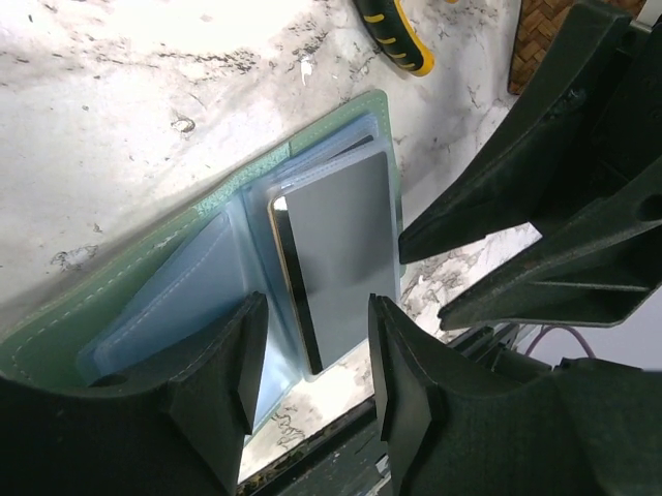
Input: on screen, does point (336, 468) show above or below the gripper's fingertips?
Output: below
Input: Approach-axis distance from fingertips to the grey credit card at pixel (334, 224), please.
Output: approx. 2.6 cm
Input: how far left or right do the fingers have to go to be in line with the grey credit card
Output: right by 0.7 cm
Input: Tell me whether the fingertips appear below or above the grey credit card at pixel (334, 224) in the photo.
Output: below
